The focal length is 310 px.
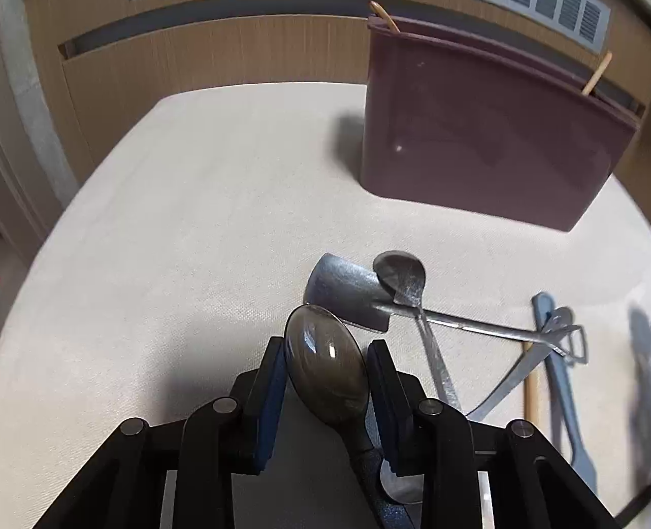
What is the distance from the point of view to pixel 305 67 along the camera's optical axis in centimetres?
30.4

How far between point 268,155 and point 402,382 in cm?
18.7

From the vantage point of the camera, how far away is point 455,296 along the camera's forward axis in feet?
0.491

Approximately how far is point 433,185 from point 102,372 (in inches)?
8.27

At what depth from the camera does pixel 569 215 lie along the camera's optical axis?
17.6cm

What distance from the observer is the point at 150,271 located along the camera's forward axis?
0.150 metres

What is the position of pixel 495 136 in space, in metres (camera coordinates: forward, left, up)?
(0.146, -0.095, 0.072)

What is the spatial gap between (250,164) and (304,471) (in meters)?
0.193

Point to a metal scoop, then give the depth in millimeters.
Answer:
(346, 293), 145 millimeters

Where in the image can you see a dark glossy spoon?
(325, 364)

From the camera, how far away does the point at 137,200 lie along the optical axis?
0.187 meters

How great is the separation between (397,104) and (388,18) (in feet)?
0.241

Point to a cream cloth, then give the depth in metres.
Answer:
(173,227), 0.171 metres

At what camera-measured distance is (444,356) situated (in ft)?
0.423

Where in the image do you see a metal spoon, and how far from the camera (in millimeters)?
[401, 272], 154 millimeters

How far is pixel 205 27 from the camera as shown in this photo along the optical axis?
258 millimetres

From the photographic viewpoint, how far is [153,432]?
68mm

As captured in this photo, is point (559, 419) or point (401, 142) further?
point (401, 142)

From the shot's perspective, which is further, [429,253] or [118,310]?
[429,253]

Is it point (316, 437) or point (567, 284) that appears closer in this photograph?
point (316, 437)

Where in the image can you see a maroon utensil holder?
(478, 135)

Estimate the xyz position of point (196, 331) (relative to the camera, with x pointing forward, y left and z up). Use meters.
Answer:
(0.131, 0.058, -0.030)
